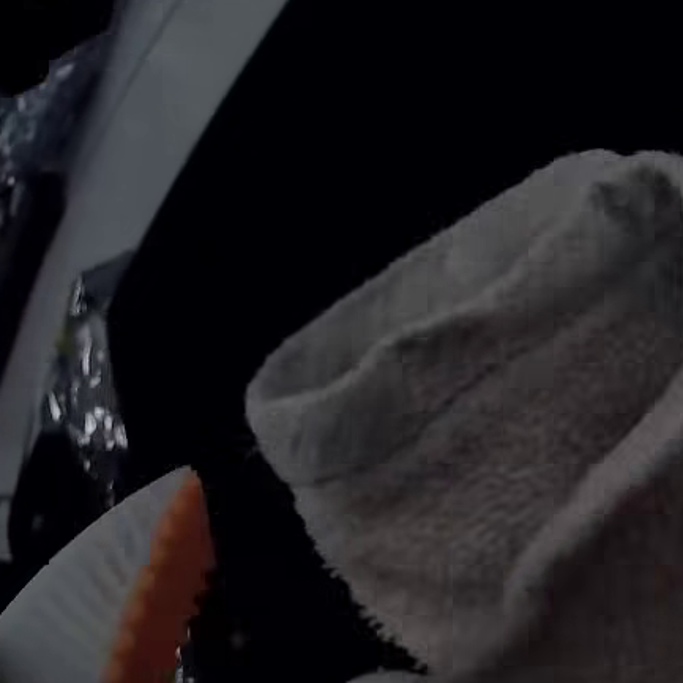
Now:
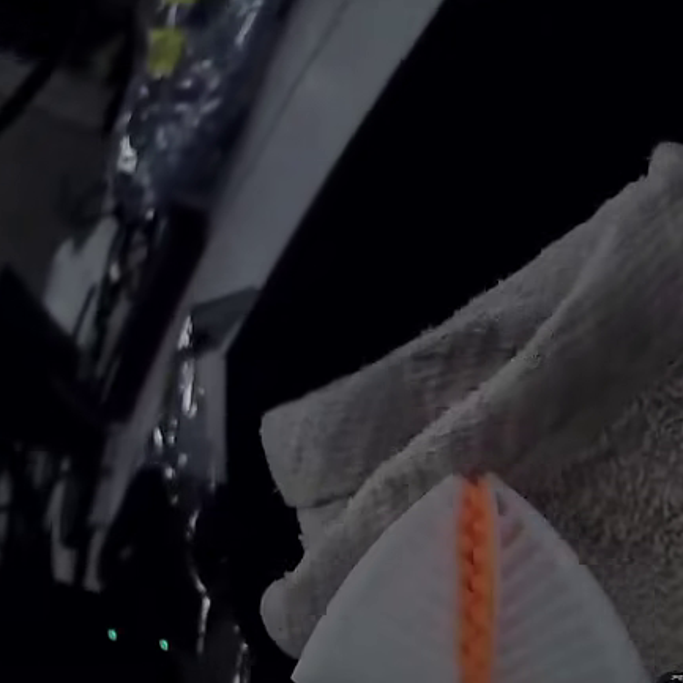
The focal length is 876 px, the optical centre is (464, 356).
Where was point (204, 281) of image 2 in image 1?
[70, 245]
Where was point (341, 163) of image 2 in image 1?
[215, 124]
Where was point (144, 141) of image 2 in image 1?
[3, 111]
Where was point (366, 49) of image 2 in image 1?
[225, 10]
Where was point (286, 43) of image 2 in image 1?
[137, 5]
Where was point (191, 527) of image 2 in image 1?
[109, 492]
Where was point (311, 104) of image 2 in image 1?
[169, 65]
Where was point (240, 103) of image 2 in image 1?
[91, 70]
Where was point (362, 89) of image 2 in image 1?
[223, 49]
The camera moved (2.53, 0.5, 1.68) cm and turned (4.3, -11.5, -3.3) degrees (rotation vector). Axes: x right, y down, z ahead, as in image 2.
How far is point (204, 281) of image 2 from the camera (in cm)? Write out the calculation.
In image 1: (70, 245)
Lens distortion: too large to triangulate
Estimated depth ≈ 69.8 cm
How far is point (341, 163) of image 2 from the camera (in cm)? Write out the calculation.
In image 1: (215, 124)
Lens distortion: too large to triangulate
Estimated depth ≈ 41.1 cm
